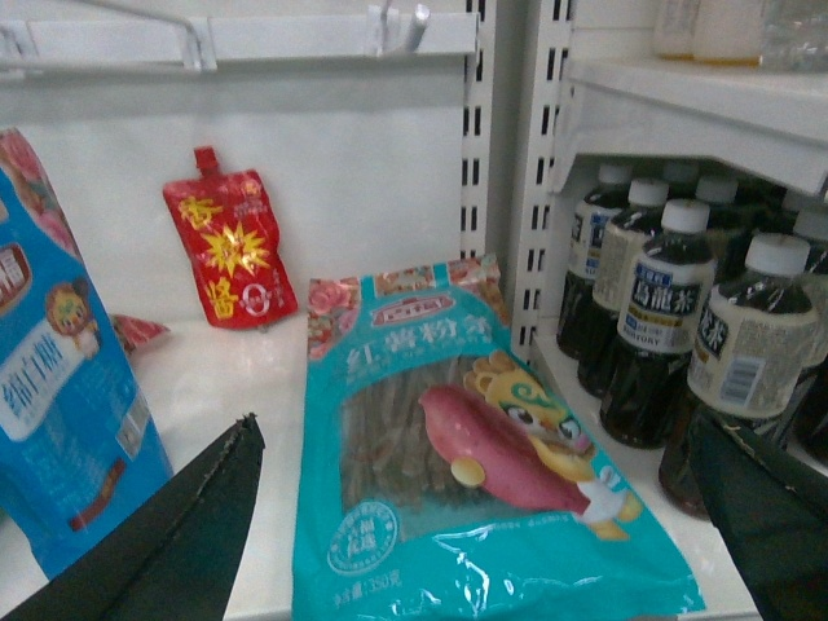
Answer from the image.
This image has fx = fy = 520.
Estimate where the red pouch is relative to the camera in 3D, returning x, y, z in mm with axes x right, y down, z forward. -> (-190, -71, 502)
